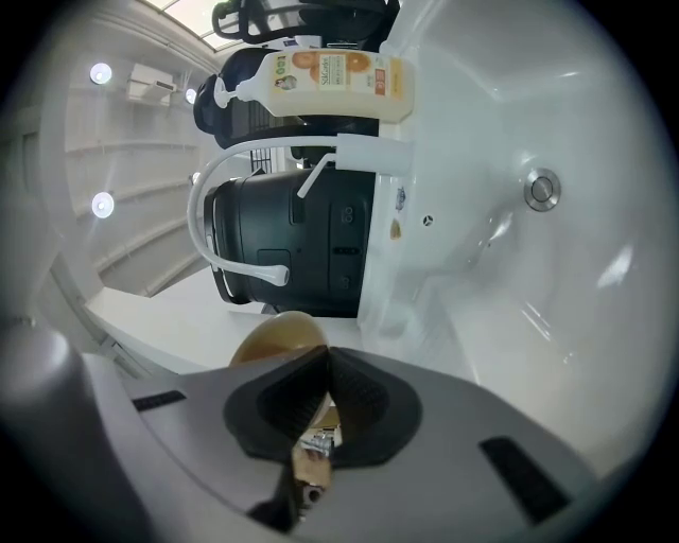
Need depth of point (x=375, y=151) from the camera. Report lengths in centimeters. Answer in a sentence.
From the lens, point (x=375, y=151) is about 19.7 cm away.
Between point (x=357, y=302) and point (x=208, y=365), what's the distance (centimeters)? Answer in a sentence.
In the real scene, point (x=357, y=302) and point (x=208, y=365) are separated by 54.3 cm, point to point.
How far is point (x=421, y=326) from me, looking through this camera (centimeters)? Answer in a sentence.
From the viewpoint of this photo, point (x=421, y=326) is 26.5 cm away.
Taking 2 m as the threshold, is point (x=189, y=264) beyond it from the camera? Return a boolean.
true
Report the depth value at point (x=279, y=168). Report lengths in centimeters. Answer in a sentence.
Looking through the camera, point (x=279, y=168) is about 397.3 cm away.
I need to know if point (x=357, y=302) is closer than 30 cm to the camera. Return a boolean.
false
